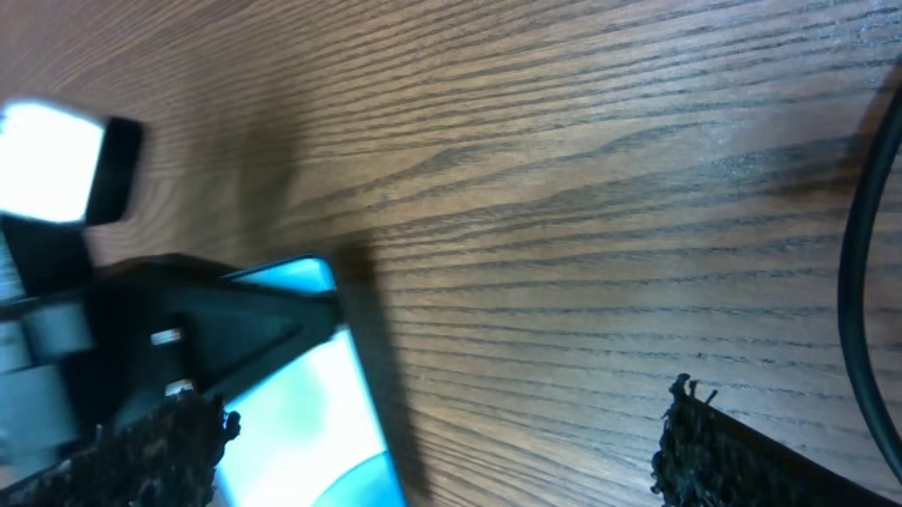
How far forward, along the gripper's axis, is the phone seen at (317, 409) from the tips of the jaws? Around 9.0 cm forward.
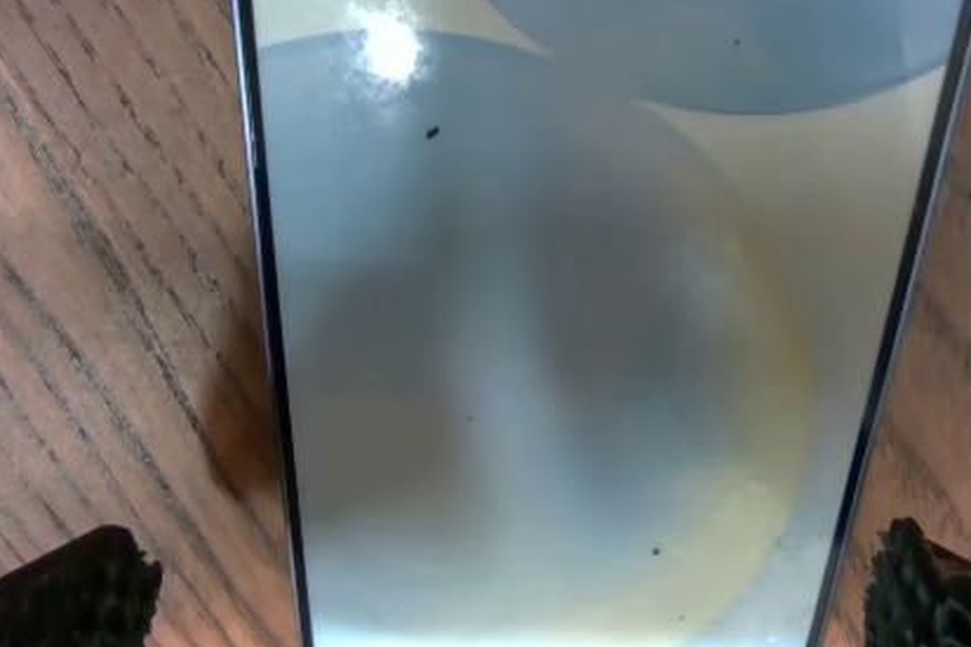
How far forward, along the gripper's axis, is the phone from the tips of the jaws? Around 1.0 cm forward.
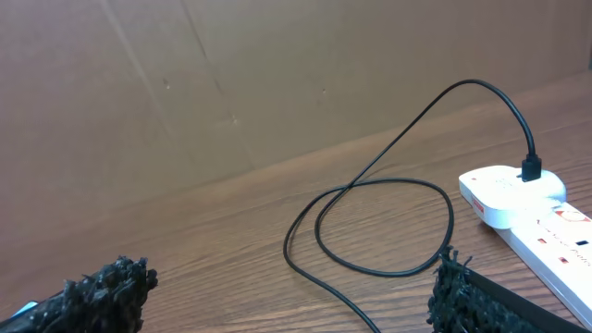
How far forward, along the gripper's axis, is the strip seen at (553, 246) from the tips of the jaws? Around 12.8 cm forward.
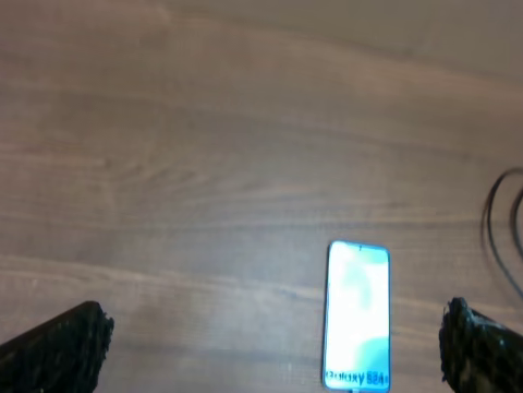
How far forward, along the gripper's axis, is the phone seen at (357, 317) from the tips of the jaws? Around 22.9 cm forward.
